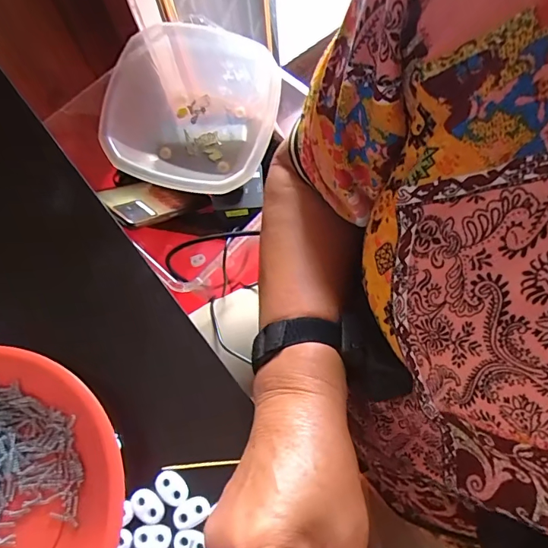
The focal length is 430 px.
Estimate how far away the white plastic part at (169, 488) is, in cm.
27.1
